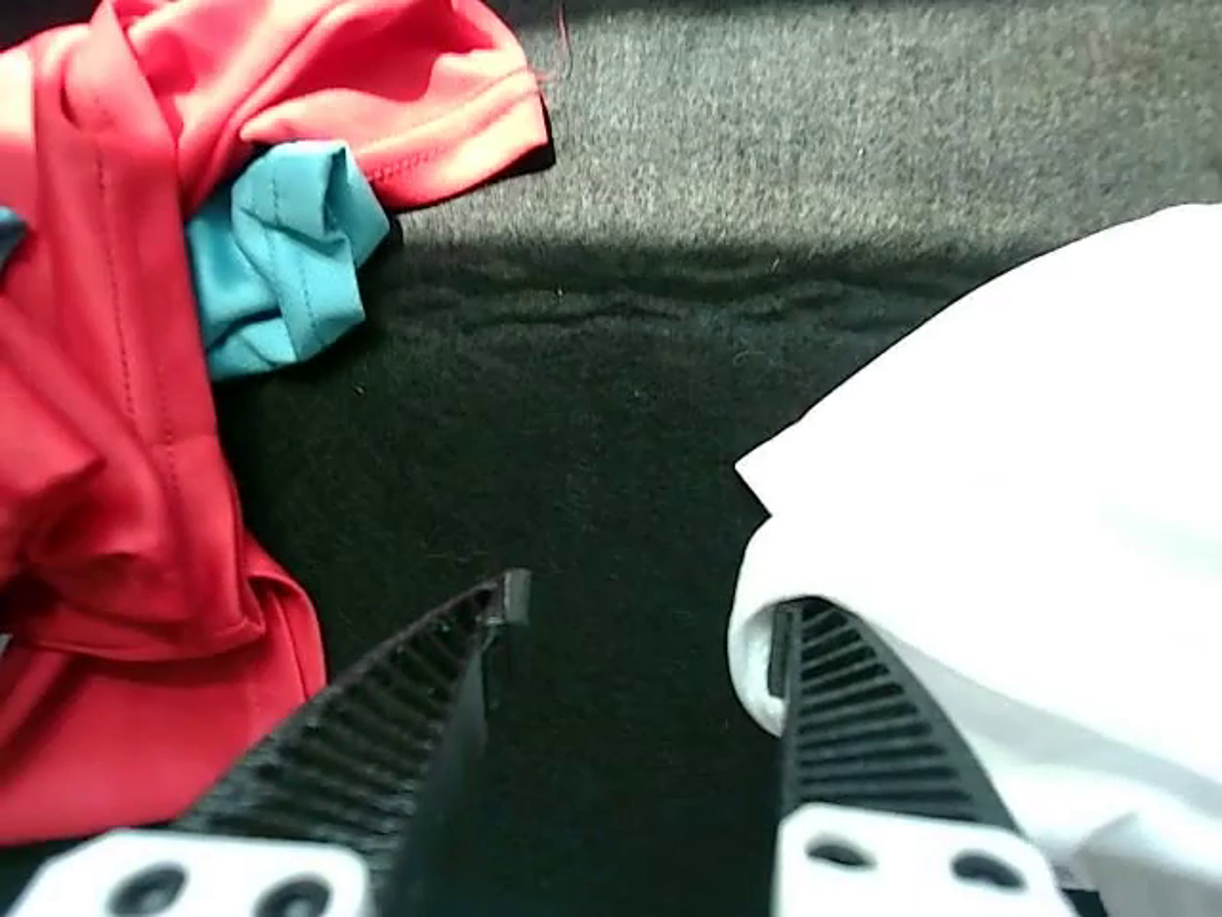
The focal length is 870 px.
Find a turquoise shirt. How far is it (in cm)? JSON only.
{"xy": [289, 251], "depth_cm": 20.6}
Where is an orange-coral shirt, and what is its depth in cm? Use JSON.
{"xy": [327, 86], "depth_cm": 20.8}
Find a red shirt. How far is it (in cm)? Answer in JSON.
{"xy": [86, 480], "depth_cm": 16.0}
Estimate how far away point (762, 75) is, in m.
0.200
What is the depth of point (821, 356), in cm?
19.1
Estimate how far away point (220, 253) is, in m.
0.210
